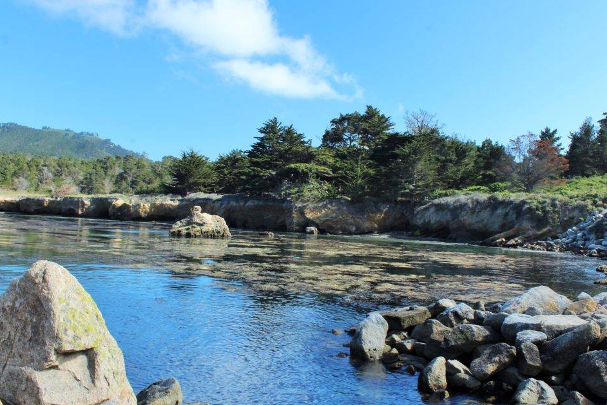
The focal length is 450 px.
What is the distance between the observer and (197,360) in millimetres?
8119

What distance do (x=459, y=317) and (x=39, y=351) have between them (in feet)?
25.4

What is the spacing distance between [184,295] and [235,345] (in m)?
4.66

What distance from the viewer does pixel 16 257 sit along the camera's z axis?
727 inches

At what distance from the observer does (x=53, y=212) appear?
67632 mm

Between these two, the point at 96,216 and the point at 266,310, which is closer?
the point at 266,310

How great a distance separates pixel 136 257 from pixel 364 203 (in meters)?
33.7

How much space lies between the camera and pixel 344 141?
66337 mm

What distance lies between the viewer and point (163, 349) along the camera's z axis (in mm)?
8570

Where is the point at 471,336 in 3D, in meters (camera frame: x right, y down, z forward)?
(3.10, 2.48, 8.34)

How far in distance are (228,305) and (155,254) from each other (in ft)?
39.5

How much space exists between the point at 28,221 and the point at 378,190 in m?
36.9

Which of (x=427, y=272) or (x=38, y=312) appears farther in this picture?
(x=427, y=272)

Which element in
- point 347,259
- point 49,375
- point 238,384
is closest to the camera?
point 49,375

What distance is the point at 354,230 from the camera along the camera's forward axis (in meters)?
51.6

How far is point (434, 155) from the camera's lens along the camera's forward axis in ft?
170

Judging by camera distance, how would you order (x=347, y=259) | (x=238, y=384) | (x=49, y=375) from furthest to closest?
(x=347, y=259) > (x=238, y=384) > (x=49, y=375)

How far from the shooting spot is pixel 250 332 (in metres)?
9.86

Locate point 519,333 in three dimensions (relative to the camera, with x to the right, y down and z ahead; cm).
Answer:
(379, 231, 793)

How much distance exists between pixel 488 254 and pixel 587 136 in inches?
1678

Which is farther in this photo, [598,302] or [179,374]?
[598,302]

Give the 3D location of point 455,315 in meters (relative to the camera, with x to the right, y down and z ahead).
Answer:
(3.22, 2.39, 9.55)

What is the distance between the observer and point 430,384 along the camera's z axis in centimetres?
725
